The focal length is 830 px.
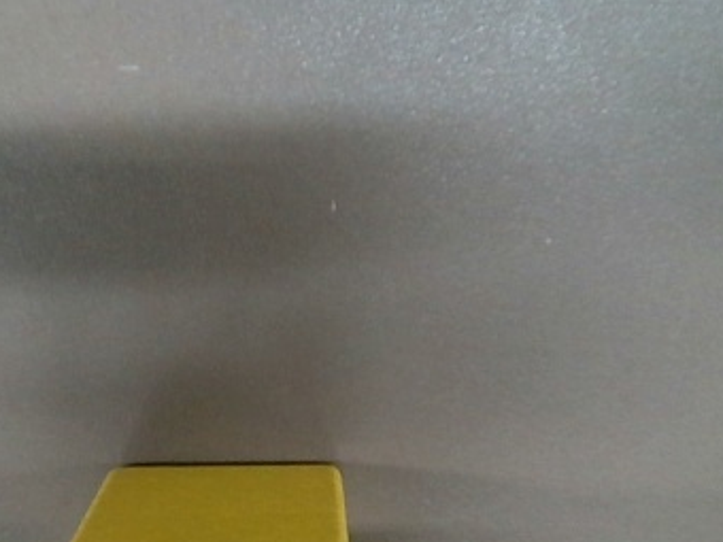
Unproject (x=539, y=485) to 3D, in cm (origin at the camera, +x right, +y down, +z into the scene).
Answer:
(3.7, 4.5, 17.4)

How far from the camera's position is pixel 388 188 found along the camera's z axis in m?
0.16

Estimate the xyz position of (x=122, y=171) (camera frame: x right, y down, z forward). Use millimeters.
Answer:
(-47, -20, 159)

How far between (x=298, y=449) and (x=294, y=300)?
0.03 m

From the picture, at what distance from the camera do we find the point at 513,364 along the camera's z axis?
16.9cm

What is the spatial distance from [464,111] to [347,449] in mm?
71

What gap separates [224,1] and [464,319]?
0.250 ft

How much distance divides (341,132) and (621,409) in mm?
79

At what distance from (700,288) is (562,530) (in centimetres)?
5.7

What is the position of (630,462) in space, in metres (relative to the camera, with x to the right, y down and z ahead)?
(0.055, 0.040, 0.173)

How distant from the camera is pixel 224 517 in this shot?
0.14 m

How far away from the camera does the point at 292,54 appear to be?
0.513ft

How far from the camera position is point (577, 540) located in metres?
0.18

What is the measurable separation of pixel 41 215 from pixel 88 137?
0.73 inches

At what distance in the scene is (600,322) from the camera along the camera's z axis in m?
0.17

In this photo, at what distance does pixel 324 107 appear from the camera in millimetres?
158

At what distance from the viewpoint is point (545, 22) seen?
15.7 centimetres

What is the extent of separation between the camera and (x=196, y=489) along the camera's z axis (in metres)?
0.16
